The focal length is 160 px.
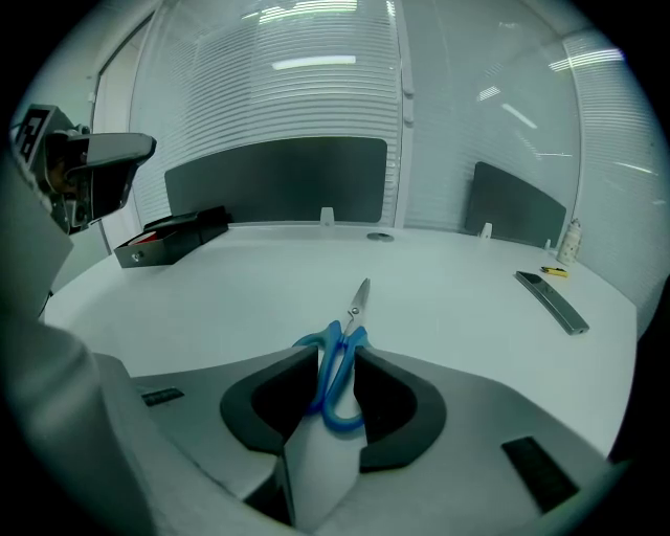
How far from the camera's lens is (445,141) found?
346 millimetres

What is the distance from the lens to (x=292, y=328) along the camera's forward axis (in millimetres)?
142

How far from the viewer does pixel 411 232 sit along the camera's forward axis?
1.411 ft

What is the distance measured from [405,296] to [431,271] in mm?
92

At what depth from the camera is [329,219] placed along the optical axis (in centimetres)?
44.8

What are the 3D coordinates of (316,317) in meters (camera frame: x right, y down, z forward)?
(-0.018, 0.052, 0.155)

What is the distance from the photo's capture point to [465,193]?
1.349ft

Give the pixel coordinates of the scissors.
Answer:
(353, 321)

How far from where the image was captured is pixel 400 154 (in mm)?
380

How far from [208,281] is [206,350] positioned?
12.9cm

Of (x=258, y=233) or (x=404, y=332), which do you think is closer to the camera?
(x=404, y=332)

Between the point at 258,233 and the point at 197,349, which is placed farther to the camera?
the point at 258,233

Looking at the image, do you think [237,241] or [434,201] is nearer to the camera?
[237,241]

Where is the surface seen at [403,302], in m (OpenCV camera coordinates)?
(0.081, 0.042, 0.174)

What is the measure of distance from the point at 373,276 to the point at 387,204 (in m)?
0.316

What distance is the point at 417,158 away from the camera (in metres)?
0.381

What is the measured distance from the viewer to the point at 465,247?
339mm

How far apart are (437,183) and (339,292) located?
478mm
